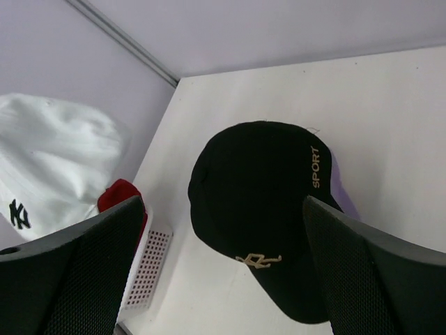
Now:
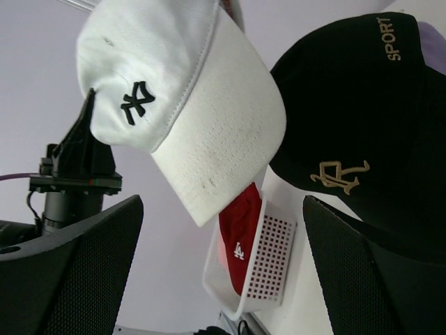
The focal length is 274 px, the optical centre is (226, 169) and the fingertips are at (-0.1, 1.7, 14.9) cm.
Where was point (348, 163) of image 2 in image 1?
[269, 256]
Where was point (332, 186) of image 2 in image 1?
[249, 264]
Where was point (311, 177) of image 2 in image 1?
[235, 258]
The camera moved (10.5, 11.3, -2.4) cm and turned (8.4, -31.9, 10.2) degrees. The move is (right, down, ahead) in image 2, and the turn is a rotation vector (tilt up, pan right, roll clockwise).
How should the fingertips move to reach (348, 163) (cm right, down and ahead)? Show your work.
Same point in image 1: (269, 256)
Lens distortion: small
With the camera's turn undone = (269, 256) rotated by (-8.4, 31.9, -10.2) degrees = (503, 313)
Shift in x = 503 - 348 = 155 px
Pixels from centre = 503 - 226 = 277 px
Depth = (focal length × move right - pixels from centre × move ahead) / shift = (274 × 10.5 - 277 × (-2.4)) / 155 = (2877 - (-664.8)) / 155 = 3541.8 / 155 = 22.9 cm
Right of the camera = (x - centre x) × depth / focal length = (348 - 226) × 22.9 / 274 = 10.2 cm
Down from the camera = (y - centre y) × depth / focal length = (163 - 169) × 22.9 / 274 = -0.5 cm
Offset = (right, down, depth) - fingertips = (10.2, -0.5, 22.9) - (-0.1, 1.7, 14.9) = (10.3, -2.2, 8.0) cm
Between the fingers? no
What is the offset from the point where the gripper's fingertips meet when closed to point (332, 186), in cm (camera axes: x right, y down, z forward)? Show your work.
Same point in image 1: (249, 264)
Lens distortion: small
With the camera's turn undone = (249, 264) rotated by (-8.4, 31.9, -10.2) degrees = (470, 323)
Shift in x = 470 - 332 = 138 px
Pixels from centre = 470 - 226 = 244 px
Depth = (focal length × move right - pixels from centre × move ahead) / shift = (274 × 10.5 - 244 × (-2.4)) / 138 = (2877 - (-585.6)) / 138 = 3462.6 / 138 = 25.1 cm
Right of the camera = (x - centre x) × depth / focal length = (332 - 226) × 25.1 / 274 = 9.7 cm
Down from the camera = (y - centre y) × depth / focal length = (186 - 169) × 25.1 / 274 = 1.6 cm
Offset = (right, down, depth) - fingertips = (9.7, 1.6, 25.1) - (-0.1, 1.7, 14.9) = (9.8, -0.1, 10.2) cm
Between the fingers? no
